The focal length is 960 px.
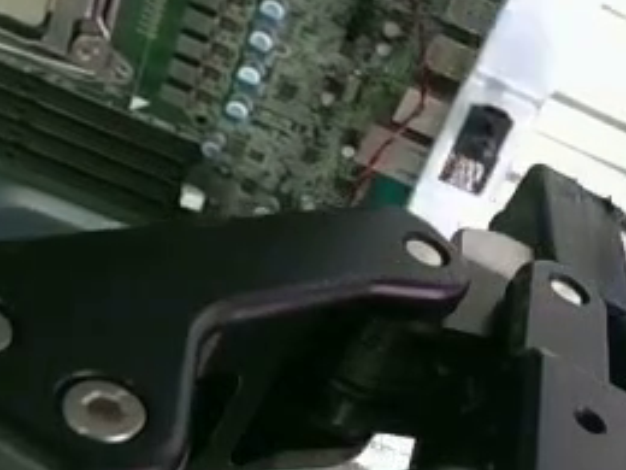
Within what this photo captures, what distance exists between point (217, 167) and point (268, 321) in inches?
11.34

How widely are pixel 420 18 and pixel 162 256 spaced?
10.11 inches

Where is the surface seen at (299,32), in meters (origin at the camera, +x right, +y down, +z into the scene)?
(-0.004, -0.072, 0.351)

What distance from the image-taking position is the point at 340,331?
10.9 cm

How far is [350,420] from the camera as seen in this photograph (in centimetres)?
11.2

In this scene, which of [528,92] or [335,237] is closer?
[335,237]

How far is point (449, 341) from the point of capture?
11.3cm

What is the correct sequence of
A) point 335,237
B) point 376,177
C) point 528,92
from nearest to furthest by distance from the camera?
point 335,237 < point 528,92 < point 376,177

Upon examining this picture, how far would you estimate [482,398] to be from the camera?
0.351ft

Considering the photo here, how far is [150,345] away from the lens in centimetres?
8.5

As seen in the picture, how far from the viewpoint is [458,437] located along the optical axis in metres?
0.11

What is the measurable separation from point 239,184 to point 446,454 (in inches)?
11.19

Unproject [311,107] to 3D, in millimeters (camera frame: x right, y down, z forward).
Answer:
(1, -47, 364)

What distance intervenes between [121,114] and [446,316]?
0.29 metres

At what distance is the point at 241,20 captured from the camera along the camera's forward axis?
352mm

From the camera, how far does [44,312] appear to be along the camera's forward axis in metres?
0.09

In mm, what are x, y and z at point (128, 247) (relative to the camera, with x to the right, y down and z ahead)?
(-17, 1, 97)

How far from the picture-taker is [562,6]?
6.97 inches

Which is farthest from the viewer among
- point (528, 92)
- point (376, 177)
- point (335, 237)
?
point (376, 177)

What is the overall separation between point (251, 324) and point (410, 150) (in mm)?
243

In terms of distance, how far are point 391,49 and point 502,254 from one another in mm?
211
